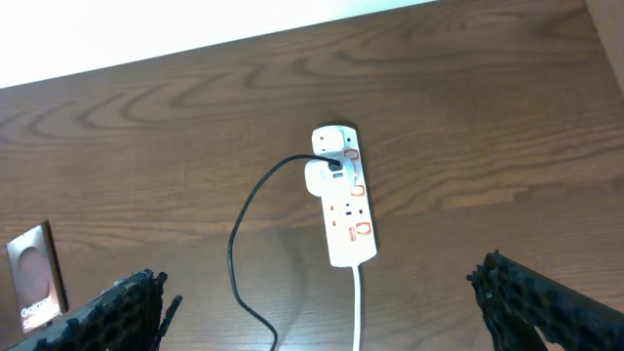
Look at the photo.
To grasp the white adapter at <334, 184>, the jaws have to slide right.
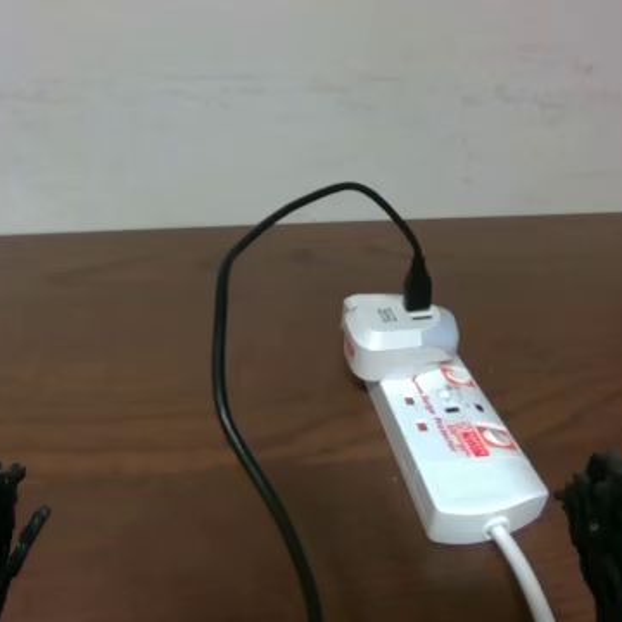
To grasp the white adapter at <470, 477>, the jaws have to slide right.
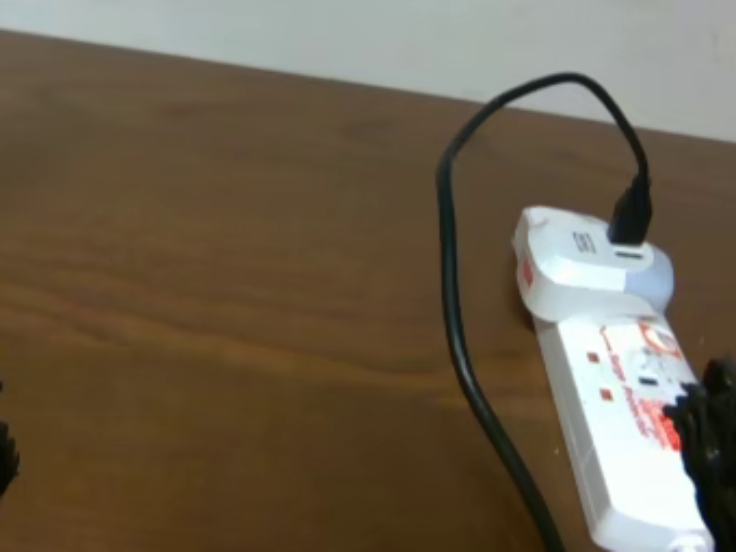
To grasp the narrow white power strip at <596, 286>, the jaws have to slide right.
